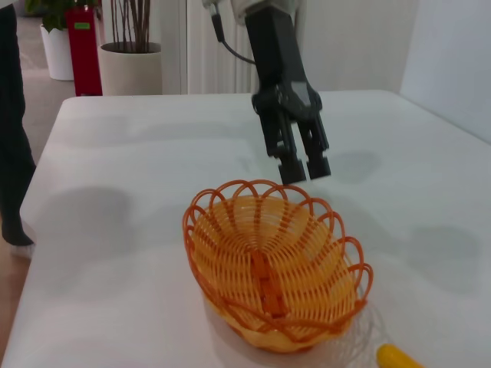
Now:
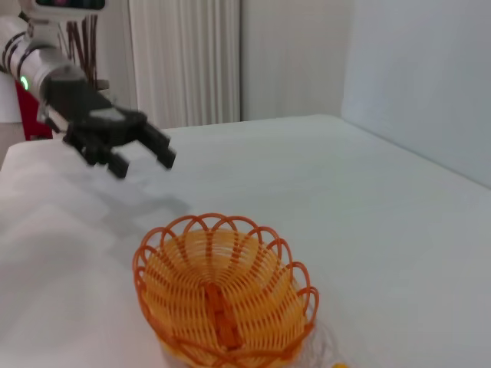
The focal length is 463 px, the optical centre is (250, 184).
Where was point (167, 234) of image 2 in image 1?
[217, 197]
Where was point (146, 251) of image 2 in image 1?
[196, 212]
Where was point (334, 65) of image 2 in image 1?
[395, 39]
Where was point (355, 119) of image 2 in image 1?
[414, 96]
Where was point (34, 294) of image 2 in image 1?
[83, 244]
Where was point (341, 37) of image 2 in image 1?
[405, 10]
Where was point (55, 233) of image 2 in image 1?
[106, 187]
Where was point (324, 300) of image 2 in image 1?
[374, 278]
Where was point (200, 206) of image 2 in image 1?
[248, 173]
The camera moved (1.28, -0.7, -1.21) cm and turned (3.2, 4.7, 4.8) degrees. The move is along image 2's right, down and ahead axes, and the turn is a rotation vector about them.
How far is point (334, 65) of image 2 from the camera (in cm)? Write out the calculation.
Same point in image 1: (395, 39)
Lens distortion: small
Corrected for the turn = (395, 39) rotated by (-3.2, -4.7, -4.8) degrees = (341, 60)
Disparity in x = 341 - 334 = 7 px, too small to triangulate
Depth by eye ≈ 117.8 cm
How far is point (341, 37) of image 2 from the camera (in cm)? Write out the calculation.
Same point in image 1: (405, 10)
Lens distortion: small
Corrected for the turn = (405, 10) rotated by (-3.2, -4.7, -4.8) degrees = (348, 32)
Disparity in x = 348 - 341 = 7 px, too small to triangulate
Depth by eye ≈ 112.9 cm
